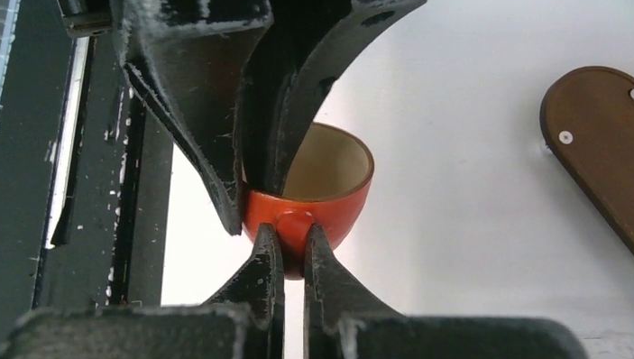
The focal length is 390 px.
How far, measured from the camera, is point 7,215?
1.024 feet

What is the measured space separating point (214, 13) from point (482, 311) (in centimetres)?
32.5

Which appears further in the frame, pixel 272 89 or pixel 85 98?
pixel 85 98

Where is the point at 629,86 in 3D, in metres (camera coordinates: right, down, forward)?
(0.266, -0.079, 0.342)

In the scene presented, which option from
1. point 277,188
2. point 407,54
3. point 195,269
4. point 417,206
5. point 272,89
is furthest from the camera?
point 407,54

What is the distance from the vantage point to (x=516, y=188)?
0.344 metres

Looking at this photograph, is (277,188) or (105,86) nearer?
(277,188)

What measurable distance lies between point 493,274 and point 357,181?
22.4 cm

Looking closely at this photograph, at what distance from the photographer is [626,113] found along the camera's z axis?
33.6cm

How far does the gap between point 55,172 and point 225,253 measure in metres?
0.165

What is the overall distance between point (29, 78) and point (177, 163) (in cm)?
16.0

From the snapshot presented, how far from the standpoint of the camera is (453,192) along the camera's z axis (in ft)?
1.117

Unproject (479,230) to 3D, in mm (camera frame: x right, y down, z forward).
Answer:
(137, 43, 334)

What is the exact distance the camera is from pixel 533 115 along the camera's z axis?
0.361m

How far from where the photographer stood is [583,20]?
387 mm

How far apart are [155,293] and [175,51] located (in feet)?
0.962

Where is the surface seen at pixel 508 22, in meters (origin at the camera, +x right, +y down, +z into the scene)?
(0.184, -0.151, 0.383)

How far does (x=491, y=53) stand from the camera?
1.228ft

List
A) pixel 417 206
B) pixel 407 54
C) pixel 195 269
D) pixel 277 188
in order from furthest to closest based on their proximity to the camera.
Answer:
pixel 407 54 → pixel 417 206 → pixel 195 269 → pixel 277 188

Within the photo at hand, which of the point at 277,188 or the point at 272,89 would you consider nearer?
the point at 272,89

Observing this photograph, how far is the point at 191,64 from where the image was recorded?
0.242 feet

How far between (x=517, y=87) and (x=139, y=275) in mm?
376

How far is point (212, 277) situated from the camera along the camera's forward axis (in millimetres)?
314
